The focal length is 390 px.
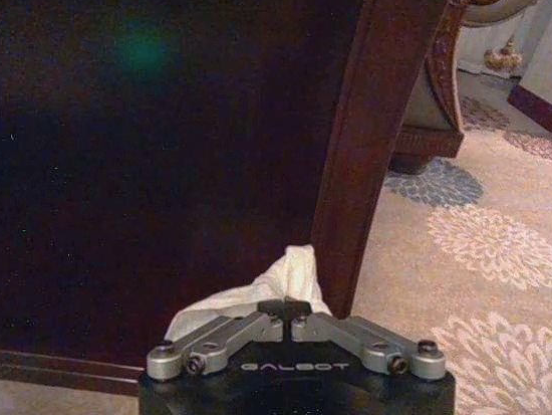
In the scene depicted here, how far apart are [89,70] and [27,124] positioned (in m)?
0.090

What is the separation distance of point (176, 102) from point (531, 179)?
1392 millimetres

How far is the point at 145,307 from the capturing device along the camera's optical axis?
19.91 inches

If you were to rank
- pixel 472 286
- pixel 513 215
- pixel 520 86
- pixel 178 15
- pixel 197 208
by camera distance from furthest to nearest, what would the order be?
pixel 520 86
pixel 513 215
pixel 472 286
pixel 197 208
pixel 178 15

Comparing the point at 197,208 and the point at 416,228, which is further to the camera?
the point at 416,228

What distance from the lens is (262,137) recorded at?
0.396 m

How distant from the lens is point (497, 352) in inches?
28.90

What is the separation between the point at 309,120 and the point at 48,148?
0.881 feet

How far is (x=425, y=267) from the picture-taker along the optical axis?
90.6 cm

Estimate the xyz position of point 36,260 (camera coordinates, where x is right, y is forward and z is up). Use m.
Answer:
(-0.295, 0.470, -0.066)

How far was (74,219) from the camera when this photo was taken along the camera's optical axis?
440 millimetres

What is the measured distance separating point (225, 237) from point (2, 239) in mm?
268

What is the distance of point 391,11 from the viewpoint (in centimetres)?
32.8

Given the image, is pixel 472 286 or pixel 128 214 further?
pixel 472 286

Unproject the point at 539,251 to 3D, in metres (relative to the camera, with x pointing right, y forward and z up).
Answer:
(0.673, 1.017, -0.113)

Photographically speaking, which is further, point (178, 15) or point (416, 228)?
point (416, 228)

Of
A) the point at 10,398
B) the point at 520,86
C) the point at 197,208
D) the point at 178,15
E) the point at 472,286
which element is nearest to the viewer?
the point at 178,15

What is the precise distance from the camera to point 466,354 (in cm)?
72.1

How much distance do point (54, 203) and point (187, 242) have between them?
153 millimetres

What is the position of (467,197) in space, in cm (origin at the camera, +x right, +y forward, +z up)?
(57.7, 120.4, 3.0)

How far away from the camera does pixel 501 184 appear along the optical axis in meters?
1.306

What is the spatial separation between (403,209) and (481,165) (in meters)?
0.514

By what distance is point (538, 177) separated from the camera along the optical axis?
138.9cm
